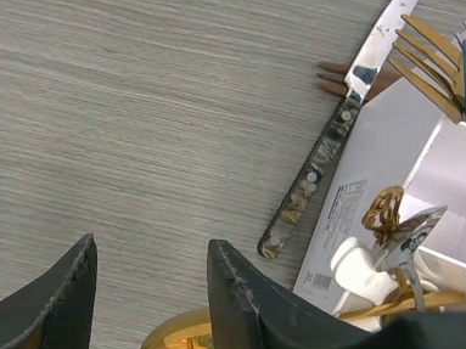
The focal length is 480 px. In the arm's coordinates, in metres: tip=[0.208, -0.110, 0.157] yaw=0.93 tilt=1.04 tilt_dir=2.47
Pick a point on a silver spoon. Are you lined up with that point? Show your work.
Silver spoon: at (397, 255)
Where the gripper would land if it went straight down: (144, 259)
Gap right in the image ~ 0.093 m
Gap up in the image ~ -0.001 m
Image right, in the arm's axes = (cos(yaw), sin(yaw)) = (cos(0.93), sin(0.93)) = (0.598, 0.802)
Image up, in the arm's axes = (-sin(yaw), cos(yaw)) = (-0.802, 0.598)
Move = gap right * image right + gap up * image up = 0.093 * (0.598, 0.802) + (-0.001) * (-0.802, 0.598) = (0.056, 0.074) m
Goal = tip + move = (0.208, -0.110) + (0.056, 0.074) = (0.264, -0.036) m
Length of the move = sqrt(0.056**2 + 0.074**2) = 0.093 m
Lined up (within 0.02 m)? 0.093 >= 0.02, so no
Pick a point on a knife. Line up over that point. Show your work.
Knife: at (364, 71)
Where the gripper would land if it went straight down: (144, 259)
Gap right in the image ~ 0.142 m
Gap up in the image ~ 0.121 m
Image right, in the arm's axes = (cos(yaw), sin(yaw)) = (cos(0.93), sin(0.93)) = (0.598, 0.802)
Image up, in the arm's axes = (-sin(yaw), cos(yaw)) = (-0.802, 0.598)
Move = gap right * image right + gap up * image up = 0.142 * (0.598, 0.802) + 0.121 * (-0.802, 0.598) = (-0.012, 0.186) m
Goal = tip + move = (0.208, -0.110) + (-0.012, 0.186) = (0.196, 0.076) m
Length of the move = sqrt((-0.012)**2 + 0.186**2) = 0.186 m
Already lined up (within 0.02 m)? 0.186 >= 0.02, so no
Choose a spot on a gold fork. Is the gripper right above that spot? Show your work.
Gold fork: at (439, 61)
Where the gripper would land if it went straight down: (144, 259)
Gap right in the image ~ 0.104 m
Gap up in the image ~ 0.069 m
Image right, in the arm's axes = (cos(yaw), sin(yaw)) = (cos(0.93), sin(0.93)) = (0.598, 0.802)
Image up, in the arm's axes = (-sin(yaw), cos(yaw)) = (-0.802, 0.598)
Move = gap right * image right + gap up * image up = 0.104 * (0.598, 0.802) + 0.069 * (-0.802, 0.598) = (0.007, 0.125) m
Goal = tip + move = (0.208, -0.110) + (0.007, 0.125) = (0.215, 0.015) m
Length of the move = sqrt(0.007**2 + 0.125**2) = 0.125 m
Lined up (within 0.02 m)? 0.125 >= 0.02, so no
